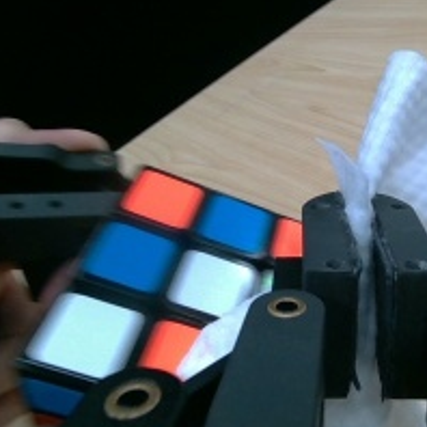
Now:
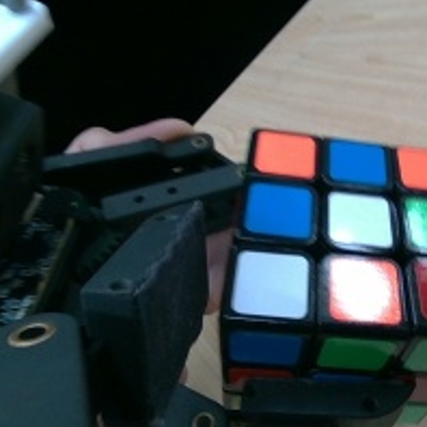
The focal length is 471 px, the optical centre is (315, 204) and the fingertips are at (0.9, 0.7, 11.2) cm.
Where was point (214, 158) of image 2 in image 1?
[116, 179]
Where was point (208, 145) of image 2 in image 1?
[113, 165]
